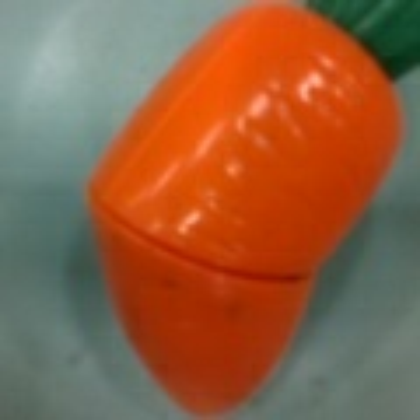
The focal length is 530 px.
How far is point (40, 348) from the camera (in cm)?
9.8
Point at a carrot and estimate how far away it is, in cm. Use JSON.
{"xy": [218, 208], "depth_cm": 6.1}
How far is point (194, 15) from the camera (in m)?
0.093
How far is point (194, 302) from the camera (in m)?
0.067
